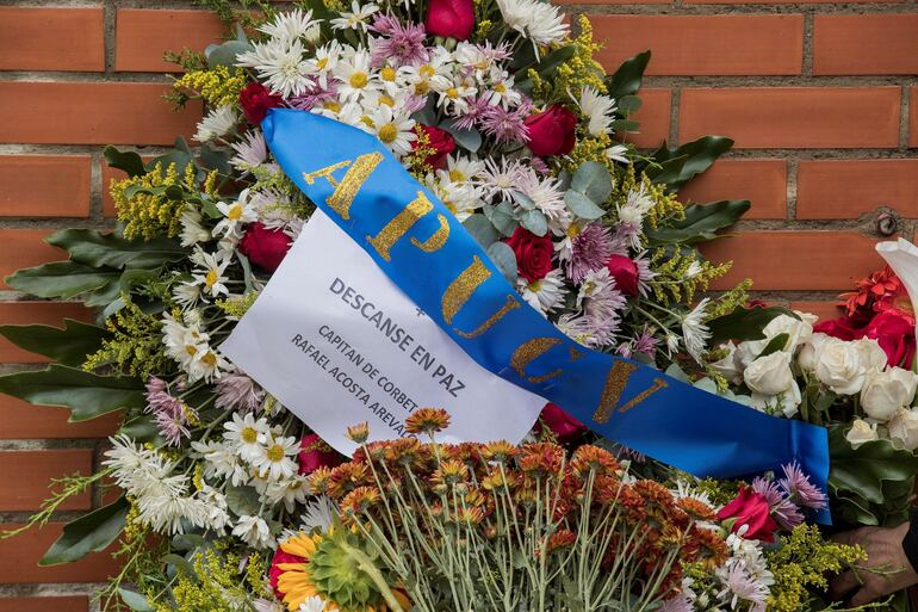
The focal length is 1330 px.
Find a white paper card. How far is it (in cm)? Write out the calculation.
Position in the image: (365, 351)
Edges: (260, 296), (525, 434)
Size in the image = √((525 - 260)² + (434 - 296)²) = 299 px
Actual size ≈ 27.4 cm
Depth = focal length · actual size / size in the image = 1330 · 27.4 / 299 = 121.9 cm
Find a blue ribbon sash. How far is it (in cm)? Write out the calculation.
Position in the image: (514, 323)
Edges: (266, 137), (829, 519)
Size in the image = √((829 - 266)² + (519 - 137)²) = 680 px
Actual size ≈ 62.6 cm
Depth = focal length · actual size / size in the image = 1330 · 62.6 / 680 = 122.4 cm
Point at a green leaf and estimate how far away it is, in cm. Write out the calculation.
Position in the image: (116, 248)
Edges: (47, 241), (186, 255)
Size in the image = √((186 - 47)² + (255 - 241)²) = 140 px
Actual size ≈ 13.8 cm
Depth = focal length · actual size / size in the image = 1330 · 13.8 / 140 = 131.1 cm
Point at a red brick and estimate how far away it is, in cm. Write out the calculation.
Position in the image: (794, 116)
Edges: (680, 113), (897, 118)
Size in the image = √((897 - 680)² + (118 - 113)²) = 217 px
Actual size ≈ 23.1 cm
Depth = focal length · actual size / size in the image = 1330 · 23.1 / 217 = 141.6 cm
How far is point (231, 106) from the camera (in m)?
1.29
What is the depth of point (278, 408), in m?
1.23
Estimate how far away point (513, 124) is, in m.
1.26
